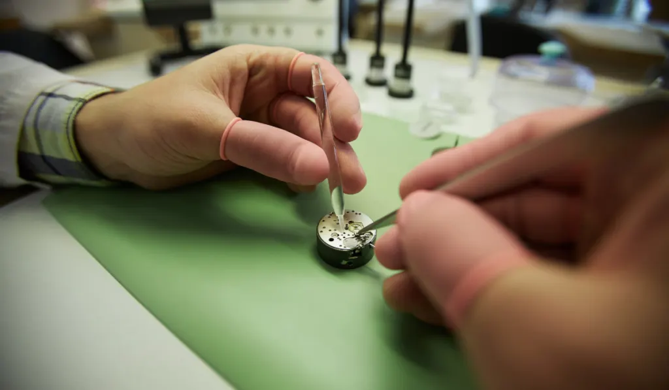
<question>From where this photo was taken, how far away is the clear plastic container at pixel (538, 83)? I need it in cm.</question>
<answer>39.2cm</answer>
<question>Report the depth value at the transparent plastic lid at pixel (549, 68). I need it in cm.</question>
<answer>39.3cm</answer>
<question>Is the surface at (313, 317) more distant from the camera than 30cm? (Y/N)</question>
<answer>N</answer>
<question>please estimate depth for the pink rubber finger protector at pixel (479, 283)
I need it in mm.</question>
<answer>120mm</answer>
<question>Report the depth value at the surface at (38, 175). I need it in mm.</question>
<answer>256mm</answer>
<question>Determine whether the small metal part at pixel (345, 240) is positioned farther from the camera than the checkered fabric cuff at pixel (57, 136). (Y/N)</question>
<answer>N</answer>
